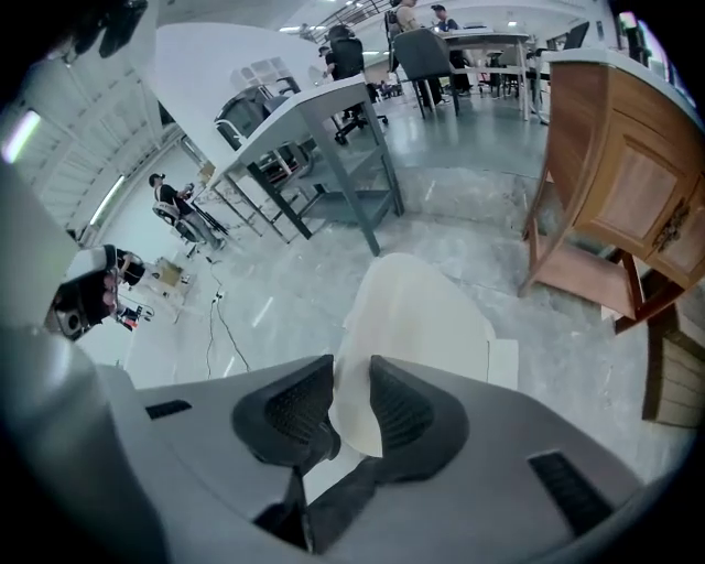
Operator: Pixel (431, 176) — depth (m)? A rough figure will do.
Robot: 0.70 m.
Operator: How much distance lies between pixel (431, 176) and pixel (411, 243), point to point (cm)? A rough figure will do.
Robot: 36 cm.
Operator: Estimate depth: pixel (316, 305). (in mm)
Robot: 901 mm.
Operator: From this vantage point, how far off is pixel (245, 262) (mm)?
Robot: 1581 mm.
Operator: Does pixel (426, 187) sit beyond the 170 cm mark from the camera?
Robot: No.
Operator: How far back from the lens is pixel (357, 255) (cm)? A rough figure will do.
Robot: 97 cm.
